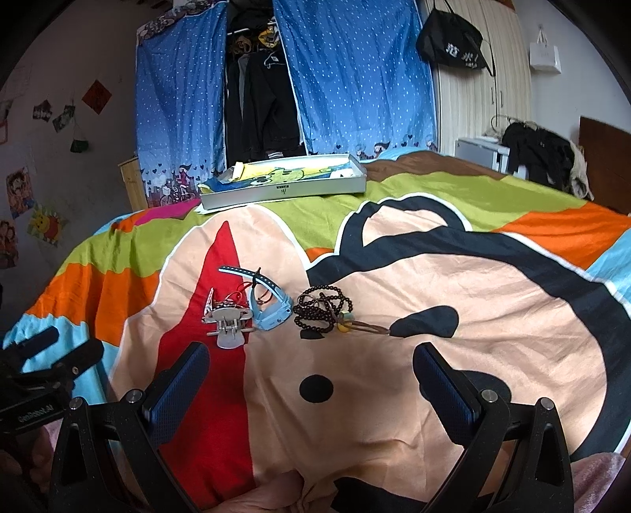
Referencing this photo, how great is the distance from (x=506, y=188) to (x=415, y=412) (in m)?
0.561

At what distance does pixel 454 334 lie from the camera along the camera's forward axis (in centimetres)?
27.0

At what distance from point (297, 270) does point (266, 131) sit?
100.1 cm

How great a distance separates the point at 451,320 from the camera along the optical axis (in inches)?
11.03

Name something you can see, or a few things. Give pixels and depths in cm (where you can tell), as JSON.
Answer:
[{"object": "bright cartoon-print bedspread", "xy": [454, 276], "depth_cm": 29.8}, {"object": "dark beaded necklace", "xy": [323, 308]}, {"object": "shallow grey box", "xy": [286, 188], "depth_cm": 44.6}, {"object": "light blue watch", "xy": [272, 312], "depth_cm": 31.0}]

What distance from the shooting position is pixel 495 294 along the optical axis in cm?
26.0

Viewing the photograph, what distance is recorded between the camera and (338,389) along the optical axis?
0.626ft

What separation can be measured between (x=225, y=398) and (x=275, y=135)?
1.222 m

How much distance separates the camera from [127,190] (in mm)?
1376

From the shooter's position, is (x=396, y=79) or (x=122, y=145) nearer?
(x=396, y=79)

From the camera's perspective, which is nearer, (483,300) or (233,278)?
(483,300)

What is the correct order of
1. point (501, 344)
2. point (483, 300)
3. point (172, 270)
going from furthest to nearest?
1. point (172, 270)
2. point (483, 300)
3. point (501, 344)

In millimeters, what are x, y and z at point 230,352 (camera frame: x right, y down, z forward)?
(-94, 89, 258)

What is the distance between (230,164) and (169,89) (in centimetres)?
62.1

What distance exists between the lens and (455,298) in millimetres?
286

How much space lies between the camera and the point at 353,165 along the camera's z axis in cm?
58.5

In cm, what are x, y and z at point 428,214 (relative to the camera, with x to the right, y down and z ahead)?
(22.0, -11.2, 40.8)

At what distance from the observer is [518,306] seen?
230 millimetres
